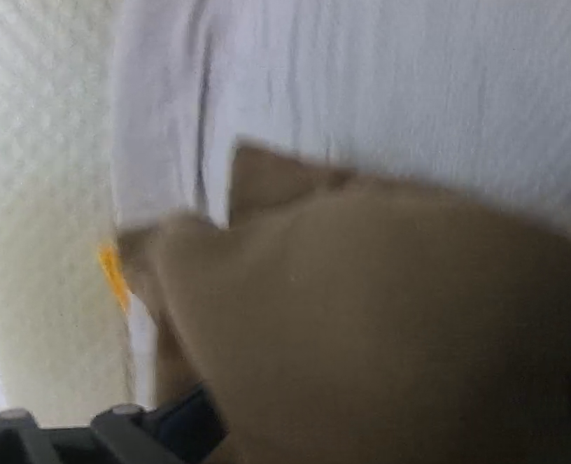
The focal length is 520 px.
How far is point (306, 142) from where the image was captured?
0.338 metres

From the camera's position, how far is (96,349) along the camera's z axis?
1.201 m

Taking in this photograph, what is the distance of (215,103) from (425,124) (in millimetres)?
502

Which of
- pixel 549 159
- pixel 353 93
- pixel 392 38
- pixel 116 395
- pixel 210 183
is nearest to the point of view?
pixel 549 159

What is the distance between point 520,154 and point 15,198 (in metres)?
1.158

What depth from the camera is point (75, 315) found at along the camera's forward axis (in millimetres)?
1168

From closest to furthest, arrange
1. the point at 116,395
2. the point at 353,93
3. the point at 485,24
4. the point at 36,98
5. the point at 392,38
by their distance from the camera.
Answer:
the point at 485,24 → the point at 392,38 → the point at 353,93 → the point at 36,98 → the point at 116,395

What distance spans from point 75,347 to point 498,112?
122.9 centimetres

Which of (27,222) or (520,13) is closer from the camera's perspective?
(520,13)

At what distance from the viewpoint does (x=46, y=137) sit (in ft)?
3.464

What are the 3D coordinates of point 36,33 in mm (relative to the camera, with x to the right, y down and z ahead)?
(-565, -429, 992)

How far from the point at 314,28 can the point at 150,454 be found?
0.304 metres

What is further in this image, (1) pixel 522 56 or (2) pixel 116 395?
(2) pixel 116 395

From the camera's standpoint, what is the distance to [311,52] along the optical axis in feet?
1.072

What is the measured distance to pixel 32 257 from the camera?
3.660ft

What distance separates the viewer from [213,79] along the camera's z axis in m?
0.686

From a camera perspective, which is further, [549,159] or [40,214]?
[40,214]

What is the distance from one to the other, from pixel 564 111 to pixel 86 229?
112.3cm

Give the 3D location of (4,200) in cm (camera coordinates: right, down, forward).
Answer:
(-65.4, -7.9, 107.3)

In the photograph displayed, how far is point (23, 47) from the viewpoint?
995 millimetres

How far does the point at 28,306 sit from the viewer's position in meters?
1.143

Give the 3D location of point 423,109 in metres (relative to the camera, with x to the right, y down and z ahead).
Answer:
(0.056, -0.051, 0.206)

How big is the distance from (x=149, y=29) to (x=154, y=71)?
66 millimetres
